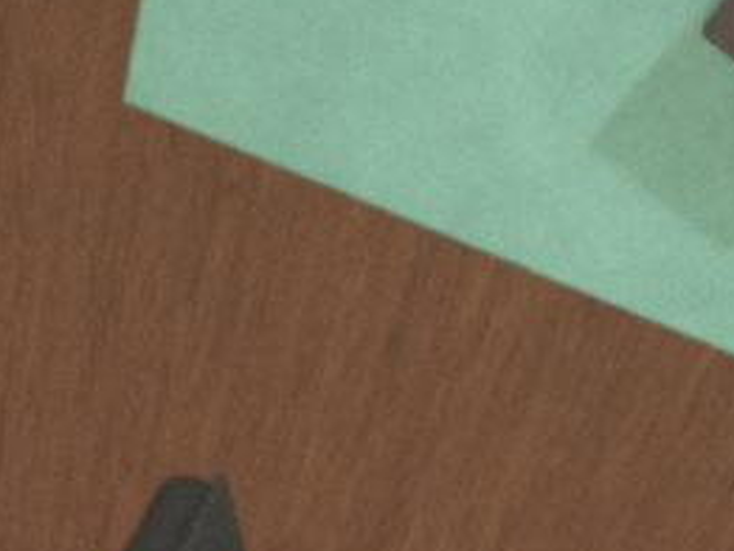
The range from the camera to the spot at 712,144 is 34.9 cm.
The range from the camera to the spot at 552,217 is 38.5 cm.
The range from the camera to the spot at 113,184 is 127.8 cm.
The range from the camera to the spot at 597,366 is 113.4 cm.
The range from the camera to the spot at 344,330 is 124.2 cm.
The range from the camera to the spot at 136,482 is 146.3 cm.
